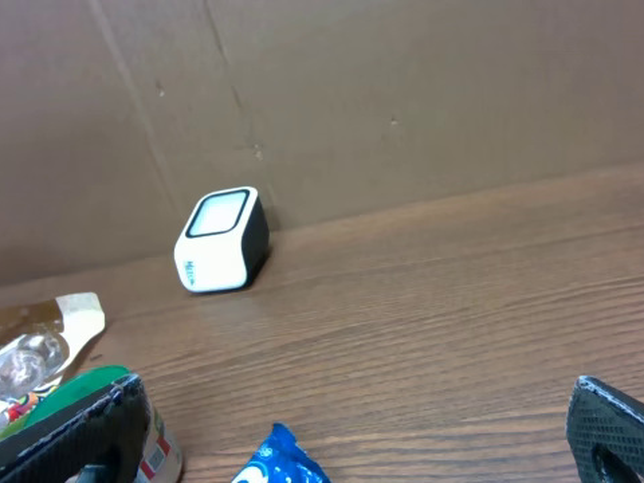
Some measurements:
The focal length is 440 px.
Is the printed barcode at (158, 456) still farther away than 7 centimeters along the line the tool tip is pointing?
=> yes
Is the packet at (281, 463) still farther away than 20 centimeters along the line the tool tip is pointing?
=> no
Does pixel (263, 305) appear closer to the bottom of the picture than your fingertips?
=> No.
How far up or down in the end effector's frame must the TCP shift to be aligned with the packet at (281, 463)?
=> The up/down offset of the packet at (281, 463) from the tool axis, in gripper coordinates, is 15.3 centimeters down.
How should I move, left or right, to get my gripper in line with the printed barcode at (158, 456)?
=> Left, judging by the image.
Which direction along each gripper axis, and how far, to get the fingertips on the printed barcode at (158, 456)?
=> Shift 13.1 centimeters to the left, 17.7 centimeters down and 12.7 centimeters forward.
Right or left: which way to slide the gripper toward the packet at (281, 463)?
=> Left, judging by the image.
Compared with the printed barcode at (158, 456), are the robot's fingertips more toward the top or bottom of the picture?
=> The robot's fingertips are nearer the top of the picture than the printed barcode at (158, 456).
